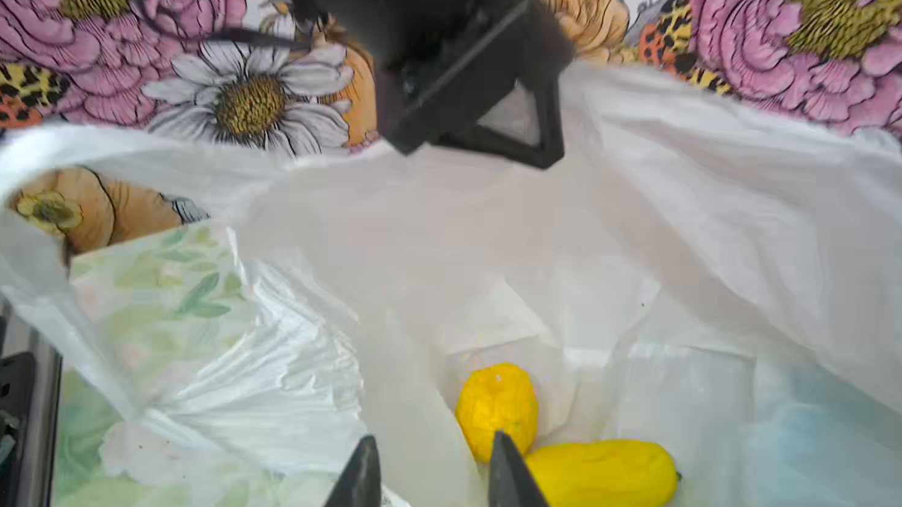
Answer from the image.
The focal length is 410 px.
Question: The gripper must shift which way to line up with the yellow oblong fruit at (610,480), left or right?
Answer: Horizontally, the yellow oblong fruit at (610,480) is offset from the gripper to the right.

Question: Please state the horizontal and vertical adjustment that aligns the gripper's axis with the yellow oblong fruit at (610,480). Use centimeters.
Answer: In the gripper's frame, pointing the fingers straight at the yellow oblong fruit at (610,480) calls for a shift of 11.9 cm right and 18.8 cm down.

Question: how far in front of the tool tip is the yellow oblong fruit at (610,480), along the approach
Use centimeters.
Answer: For the fingertips to be even with the yellow oblong fruit at (610,480), the arm must advance 11.6 cm.

